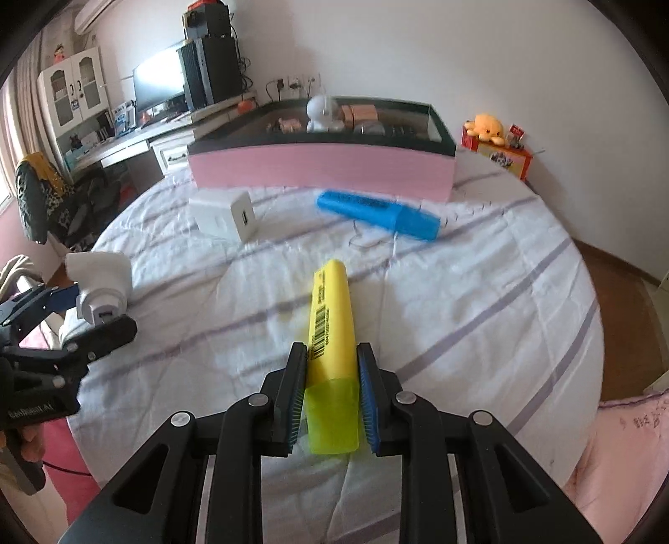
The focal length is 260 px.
Find the depth of the white square plug charger at <225, 216>. Roughly is fine. Spell it out.
Answer: one hundred seventy millimetres
Is the breadth of the yellow plastic highlighter pen at <332, 318> smaller than 10 millimetres? Write 1 for yes and 0 for no.
Answer: 0
Between the yellow plastic highlighter pen at <332, 318> and the white square plug charger at <225, 216>, what's the distance? Roughly is fine. Spell it out.
Answer: one hundred thirteen millimetres
What's the range from the camera to the blue plastic highlighter pen at <376, 211>? Roughly is fine. Spell it out.
Answer: one hundred eighty millimetres
